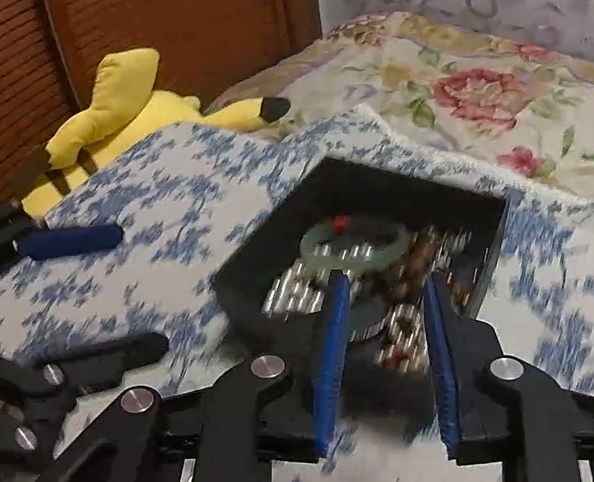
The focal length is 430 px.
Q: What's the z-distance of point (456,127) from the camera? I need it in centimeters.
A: About 85.7 cm
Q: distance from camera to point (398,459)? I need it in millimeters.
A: About 197 mm
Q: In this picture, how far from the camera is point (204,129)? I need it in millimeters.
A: About 469 mm
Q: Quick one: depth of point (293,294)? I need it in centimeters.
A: About 26.2 cm
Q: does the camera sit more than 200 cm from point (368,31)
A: Nope
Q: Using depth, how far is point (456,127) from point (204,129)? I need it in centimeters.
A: About 60.5 cm
